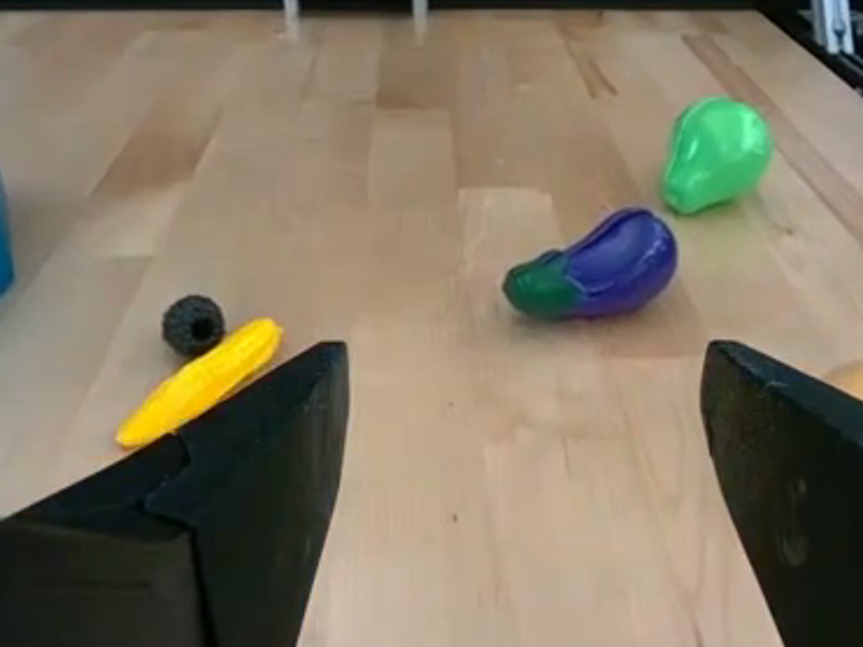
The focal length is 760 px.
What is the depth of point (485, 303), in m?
0.31
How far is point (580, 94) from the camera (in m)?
0.49
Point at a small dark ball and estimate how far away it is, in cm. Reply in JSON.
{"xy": [194, 331], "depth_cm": 27.4}
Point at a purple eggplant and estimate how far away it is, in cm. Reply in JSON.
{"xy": [592, 280], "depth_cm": 28.6}
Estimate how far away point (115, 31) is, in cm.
58.4
